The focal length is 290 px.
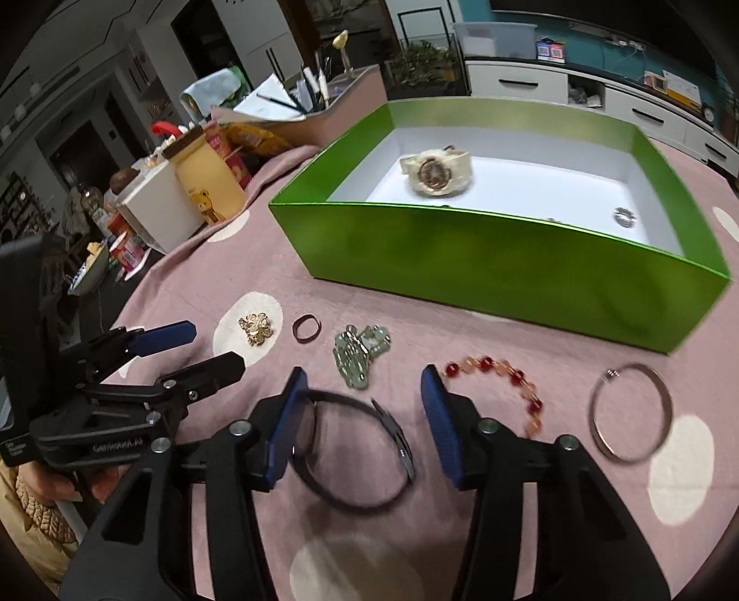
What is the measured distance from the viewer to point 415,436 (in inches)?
5.19

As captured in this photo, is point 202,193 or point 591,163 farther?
point 202,193

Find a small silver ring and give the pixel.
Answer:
(625, 216)

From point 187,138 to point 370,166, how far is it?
0.764ft

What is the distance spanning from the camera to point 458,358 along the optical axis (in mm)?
151

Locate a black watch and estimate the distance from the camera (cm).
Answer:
(356,444), 13.8 cm

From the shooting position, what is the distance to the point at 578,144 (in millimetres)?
191

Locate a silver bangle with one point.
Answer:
[631,412]

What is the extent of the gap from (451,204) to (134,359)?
14.46 inches

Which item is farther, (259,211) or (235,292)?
(259,211)

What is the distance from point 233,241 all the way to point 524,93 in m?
1.738

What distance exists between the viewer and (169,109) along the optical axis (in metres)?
2.310

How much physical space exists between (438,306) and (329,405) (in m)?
0.090

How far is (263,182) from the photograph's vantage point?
1.171 feet

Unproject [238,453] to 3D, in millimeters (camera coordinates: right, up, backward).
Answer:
(-35, -42, -65)

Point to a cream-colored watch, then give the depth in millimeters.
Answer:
(437,174), 226 millimeters

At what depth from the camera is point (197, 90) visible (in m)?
0.374

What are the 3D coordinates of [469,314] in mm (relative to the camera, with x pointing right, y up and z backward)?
(63, -8, -166)

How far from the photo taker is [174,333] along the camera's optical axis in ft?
0.613

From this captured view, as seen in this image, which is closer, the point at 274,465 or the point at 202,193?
the point at 274,465

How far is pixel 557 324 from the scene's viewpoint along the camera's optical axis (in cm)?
13.6

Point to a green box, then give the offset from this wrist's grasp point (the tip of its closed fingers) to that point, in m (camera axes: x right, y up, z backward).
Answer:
(485, 259), offset (0.056, 0.056, 0.003)
